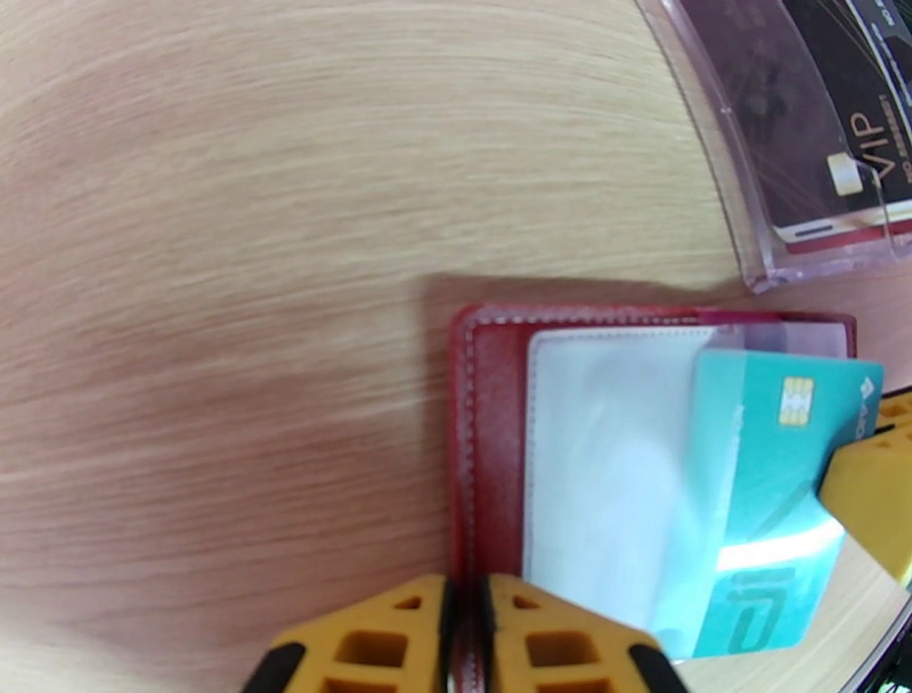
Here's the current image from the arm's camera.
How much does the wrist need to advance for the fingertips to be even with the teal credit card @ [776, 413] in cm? Approximately 1.6 centimetres.
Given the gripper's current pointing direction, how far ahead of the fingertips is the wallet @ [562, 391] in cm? Approximately 2.1 centimetres.
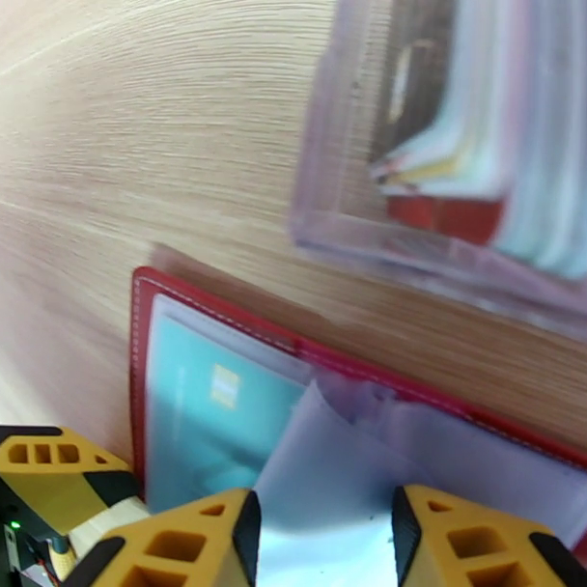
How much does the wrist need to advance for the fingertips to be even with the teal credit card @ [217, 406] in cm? Approximately 2.6 centimetres.
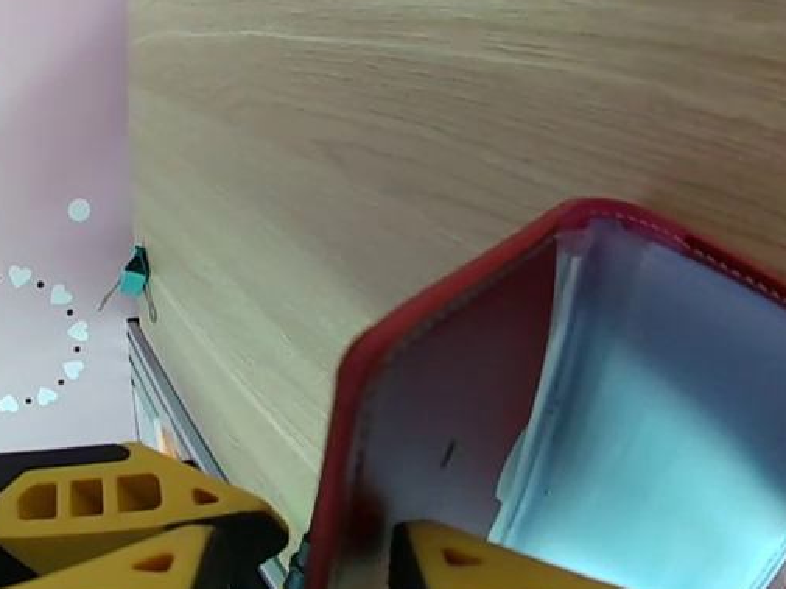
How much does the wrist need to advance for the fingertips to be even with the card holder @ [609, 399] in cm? Approximately 3.0 centimetres.
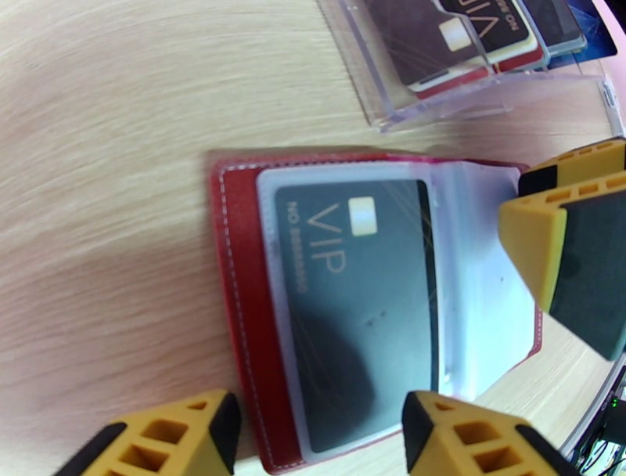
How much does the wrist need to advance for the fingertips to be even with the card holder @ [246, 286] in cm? Approximately 1.5 centimetres.
